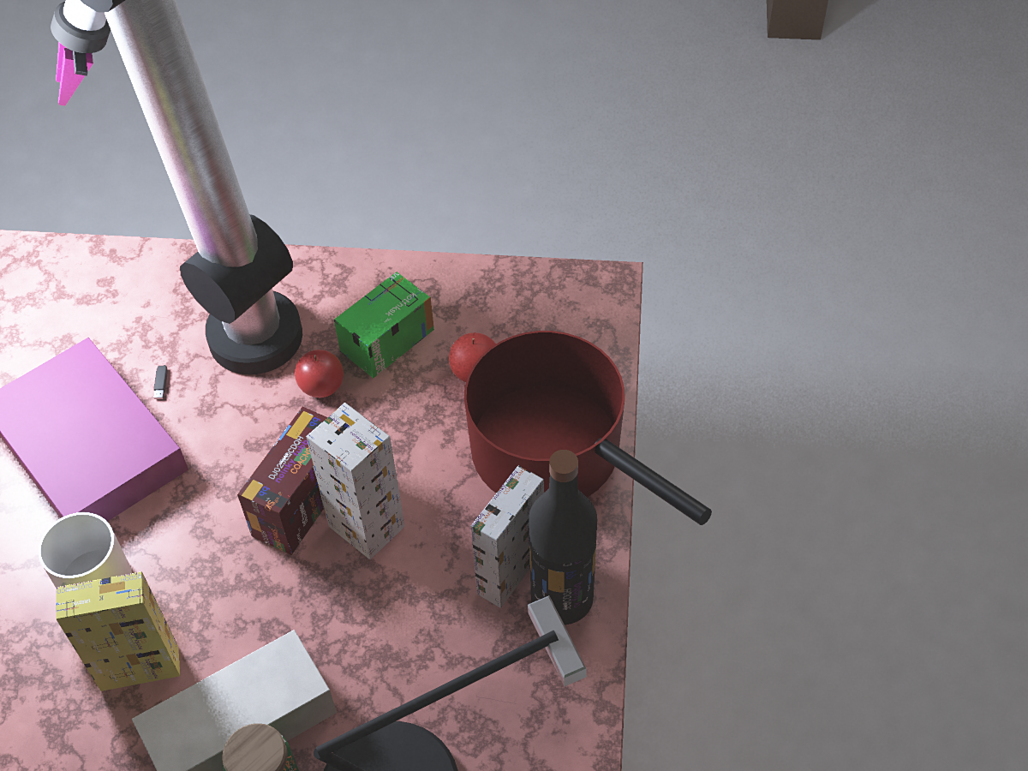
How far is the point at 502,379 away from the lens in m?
1.861

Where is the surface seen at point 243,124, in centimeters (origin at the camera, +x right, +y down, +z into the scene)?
(-61.3, -59.2, 320.1)

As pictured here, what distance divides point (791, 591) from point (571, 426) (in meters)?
0.803

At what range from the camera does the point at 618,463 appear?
1689 millimetres

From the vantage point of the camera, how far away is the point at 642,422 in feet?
8.840

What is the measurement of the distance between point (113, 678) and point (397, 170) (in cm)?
169.3

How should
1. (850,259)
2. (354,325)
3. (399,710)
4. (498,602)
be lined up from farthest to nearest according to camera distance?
(850,259), (354,325), (498,602), (399,710)

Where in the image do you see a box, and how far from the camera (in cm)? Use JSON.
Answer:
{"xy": [356, 480], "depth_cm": 160.8}

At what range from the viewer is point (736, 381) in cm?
274.7

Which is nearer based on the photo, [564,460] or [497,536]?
[564,460]

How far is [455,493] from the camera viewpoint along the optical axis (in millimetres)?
1805

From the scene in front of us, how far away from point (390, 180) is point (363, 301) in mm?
1233

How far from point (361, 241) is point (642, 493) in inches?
33.24

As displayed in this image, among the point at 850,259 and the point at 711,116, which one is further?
the point at 711,116

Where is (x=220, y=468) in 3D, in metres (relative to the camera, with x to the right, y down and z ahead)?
(-0.382, 0.108, 1.836)

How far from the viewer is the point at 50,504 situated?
71.01 inches

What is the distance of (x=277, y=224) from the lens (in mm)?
3017

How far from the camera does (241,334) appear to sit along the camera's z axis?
1894 mm
